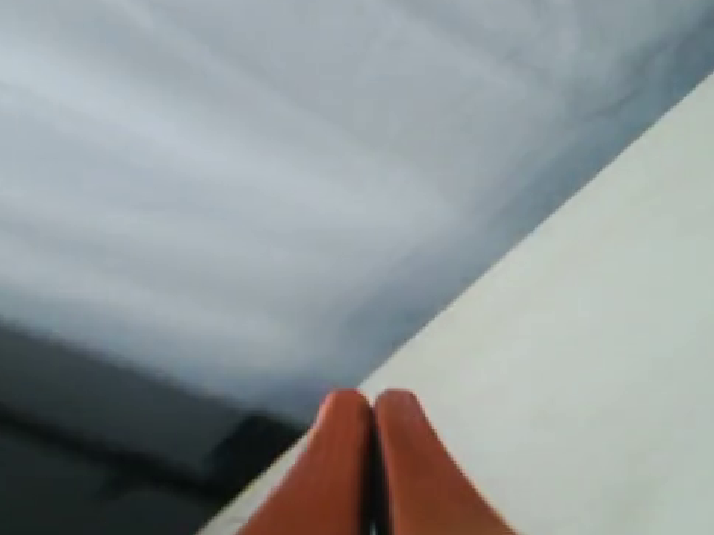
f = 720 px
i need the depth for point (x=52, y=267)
54.2cm
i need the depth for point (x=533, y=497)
41.3cm
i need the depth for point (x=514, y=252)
51.7cm
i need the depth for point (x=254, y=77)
47.7cm
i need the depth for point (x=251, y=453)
73.3cm
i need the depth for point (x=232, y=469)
74.4cm
